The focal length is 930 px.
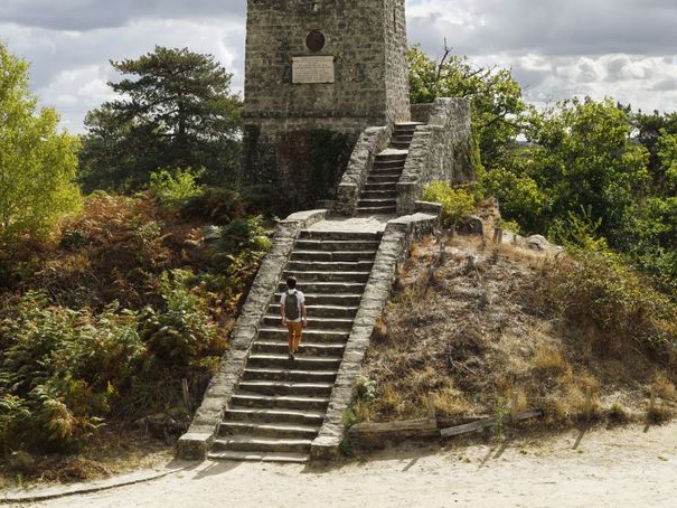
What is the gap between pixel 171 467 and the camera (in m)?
13.9

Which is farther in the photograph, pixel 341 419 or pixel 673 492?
pixel 341 419

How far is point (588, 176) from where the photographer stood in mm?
32977

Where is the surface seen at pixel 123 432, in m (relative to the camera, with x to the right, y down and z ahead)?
(-3.38, 2.81, 14.85)

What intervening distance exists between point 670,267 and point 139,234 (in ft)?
53.2

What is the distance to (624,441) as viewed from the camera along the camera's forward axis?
14124 millimetres

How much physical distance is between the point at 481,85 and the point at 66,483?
2786cm

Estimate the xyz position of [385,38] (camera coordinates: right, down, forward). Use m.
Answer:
(1.20, -5.50, 23.62)

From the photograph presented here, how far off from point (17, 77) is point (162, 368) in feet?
24.2

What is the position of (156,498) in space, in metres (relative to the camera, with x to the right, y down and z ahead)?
(-2.44, 3.27, 12.63)

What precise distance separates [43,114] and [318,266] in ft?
21.9

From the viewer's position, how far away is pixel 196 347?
16073 mm

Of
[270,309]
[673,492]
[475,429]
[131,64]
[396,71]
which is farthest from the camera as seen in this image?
[131,64]

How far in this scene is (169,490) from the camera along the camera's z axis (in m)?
12.9

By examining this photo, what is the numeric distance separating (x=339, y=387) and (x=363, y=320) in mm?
1651

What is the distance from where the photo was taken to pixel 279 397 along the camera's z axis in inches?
599

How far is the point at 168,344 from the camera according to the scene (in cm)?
1595

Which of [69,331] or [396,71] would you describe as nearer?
[69,331]

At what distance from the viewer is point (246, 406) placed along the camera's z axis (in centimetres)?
1518

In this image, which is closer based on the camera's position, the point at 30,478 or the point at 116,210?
the point at 30,478

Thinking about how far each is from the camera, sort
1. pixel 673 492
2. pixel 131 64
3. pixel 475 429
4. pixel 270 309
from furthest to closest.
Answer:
pixel 131 64, pixel 270 309, pixel 475 429, pixel 673 492

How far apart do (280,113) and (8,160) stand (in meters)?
7.70

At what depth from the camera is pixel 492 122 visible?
37455 mm
